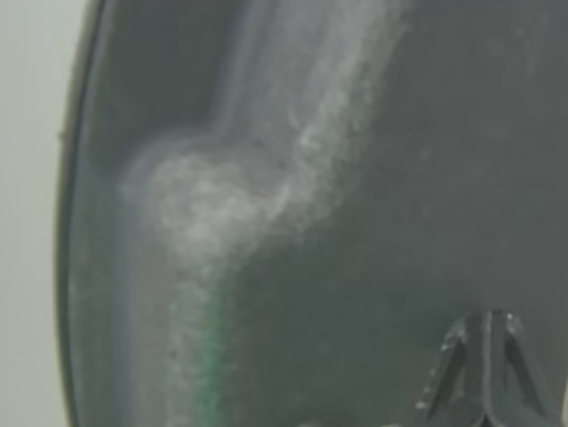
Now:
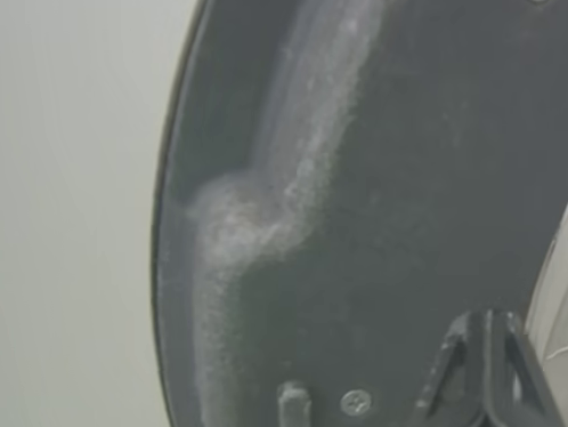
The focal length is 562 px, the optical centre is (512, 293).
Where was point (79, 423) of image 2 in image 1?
[45, 373]
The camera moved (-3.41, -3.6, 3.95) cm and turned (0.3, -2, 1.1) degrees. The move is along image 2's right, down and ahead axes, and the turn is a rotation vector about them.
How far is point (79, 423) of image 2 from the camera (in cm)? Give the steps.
Same point in image 1: (45, 373)
Lens distortion: too large to triangulate
Depth by eye ≈ 59.6 cm
